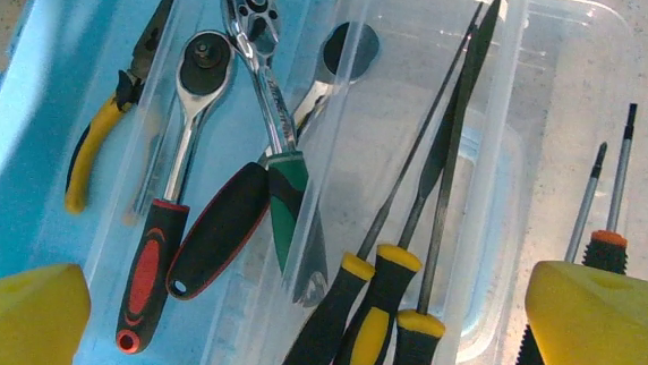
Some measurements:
The black handle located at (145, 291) lands on which side, left or right, if the image is flipped side-to-side?
A) left B) right
-> B
A puck slides from the black handle horizontally toward the left border of the image. Will it go over the image's central vertical line?
A) yes B) no
-> B
